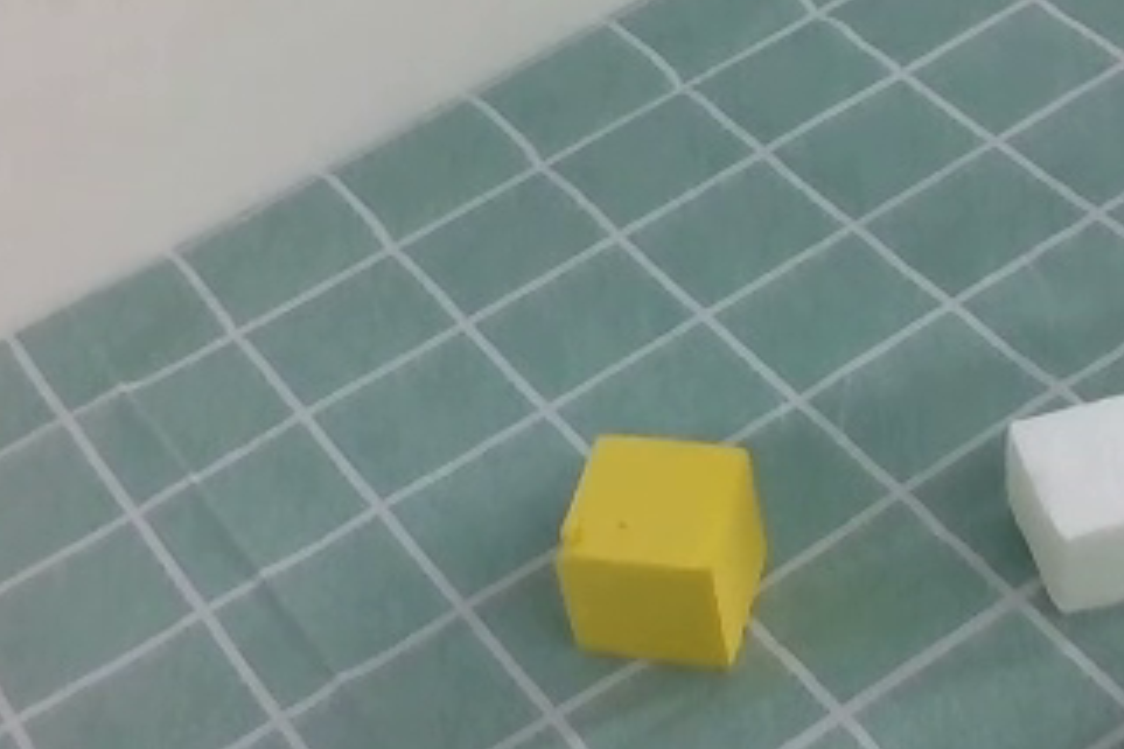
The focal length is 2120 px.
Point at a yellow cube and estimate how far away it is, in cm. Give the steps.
Pixel: (660, 561)
Opposite edges: (652, 660), (672, 441)
Size in pixels = sqrt((672 - 652)**2 + (660 - 441)**2) = 220 px
True size ~ 4.9 cm
Distance from the camera = focal length * true size / size in pixels = 2120 * 4.9 / 220 = 47.2 cm
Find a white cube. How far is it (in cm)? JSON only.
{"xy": [1111, 512], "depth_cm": 45.2}
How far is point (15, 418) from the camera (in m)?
0.57
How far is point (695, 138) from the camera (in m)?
0.61
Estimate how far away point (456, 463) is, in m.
0.53
